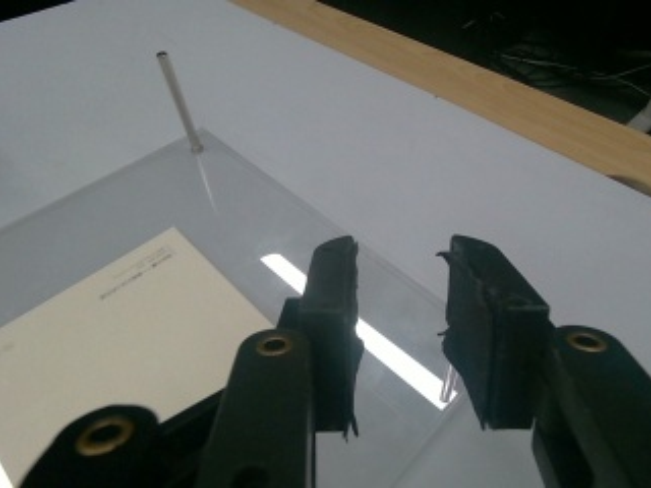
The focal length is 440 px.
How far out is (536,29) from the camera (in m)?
1.641

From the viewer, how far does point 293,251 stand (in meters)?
0.247

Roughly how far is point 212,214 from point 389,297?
11.8 centimetres

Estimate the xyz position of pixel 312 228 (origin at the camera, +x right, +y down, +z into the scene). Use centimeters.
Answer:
(-0.7, -0.9, 25.7)

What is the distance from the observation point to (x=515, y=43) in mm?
1693

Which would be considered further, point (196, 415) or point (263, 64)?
point (263, 64)

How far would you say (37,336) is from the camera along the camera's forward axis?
0.727 feet

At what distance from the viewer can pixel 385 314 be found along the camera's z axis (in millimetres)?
217

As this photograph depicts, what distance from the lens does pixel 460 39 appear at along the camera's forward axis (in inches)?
60.11

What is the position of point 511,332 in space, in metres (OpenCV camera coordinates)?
(0.031, 0.015, 0.072)

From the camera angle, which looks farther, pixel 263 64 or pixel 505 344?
pixel 263 64

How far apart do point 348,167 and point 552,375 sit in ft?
0.773

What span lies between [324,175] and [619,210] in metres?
0.182

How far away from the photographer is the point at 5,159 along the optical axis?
314 millimetres

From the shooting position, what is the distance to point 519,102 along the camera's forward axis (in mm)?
365

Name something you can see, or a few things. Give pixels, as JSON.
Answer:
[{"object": "pin", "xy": [450, 385]}]

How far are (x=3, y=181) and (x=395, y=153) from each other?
0.834ft

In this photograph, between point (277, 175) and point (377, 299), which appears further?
point (277, 175)
